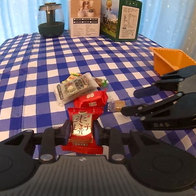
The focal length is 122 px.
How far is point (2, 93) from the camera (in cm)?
25.0
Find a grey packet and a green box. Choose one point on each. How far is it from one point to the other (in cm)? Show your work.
Grey packet: pixel (76, 87), depth ≈ 23.8 cm
Green box: pixel (121, 19), depth ≈ 41.7 cm
Difference across the image ≈ 34.1 cm
Depth difference = 41.7 - 23.8 = 17.9 cm
Distance = √(difference across the image² + depth difference²) = √(34.1² + 17.9²) = 38.5 cm
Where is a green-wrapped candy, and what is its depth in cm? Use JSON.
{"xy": [101, 82], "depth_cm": 26.8}
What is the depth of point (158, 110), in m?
0.140
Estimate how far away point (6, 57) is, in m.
0.384
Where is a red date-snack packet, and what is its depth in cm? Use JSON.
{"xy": [83, 120], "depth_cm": 14.7}
